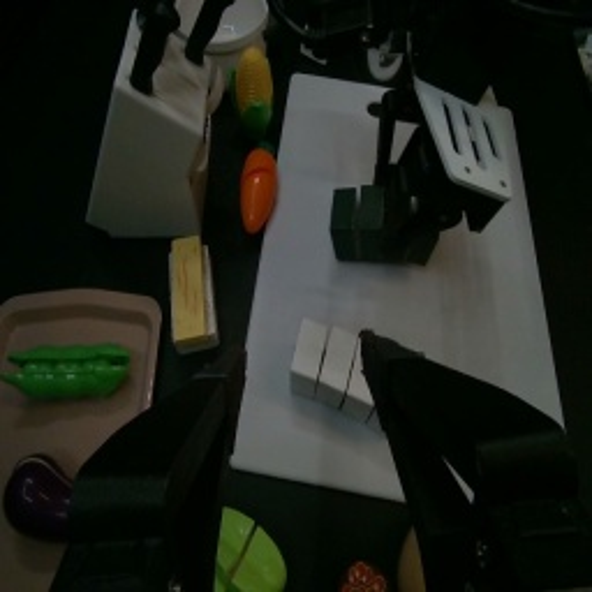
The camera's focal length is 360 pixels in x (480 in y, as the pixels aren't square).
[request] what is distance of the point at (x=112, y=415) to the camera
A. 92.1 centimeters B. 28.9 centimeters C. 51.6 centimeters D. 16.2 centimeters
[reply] B
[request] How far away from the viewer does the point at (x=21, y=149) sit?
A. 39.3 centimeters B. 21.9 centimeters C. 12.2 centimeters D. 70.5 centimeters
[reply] A
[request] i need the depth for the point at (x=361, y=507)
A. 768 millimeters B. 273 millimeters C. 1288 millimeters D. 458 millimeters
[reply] B
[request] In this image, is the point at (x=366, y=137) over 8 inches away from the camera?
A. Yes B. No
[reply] A
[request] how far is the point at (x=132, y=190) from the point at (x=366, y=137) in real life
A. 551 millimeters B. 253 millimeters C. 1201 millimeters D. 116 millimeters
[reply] B
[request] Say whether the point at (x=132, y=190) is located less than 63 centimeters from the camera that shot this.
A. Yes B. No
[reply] A
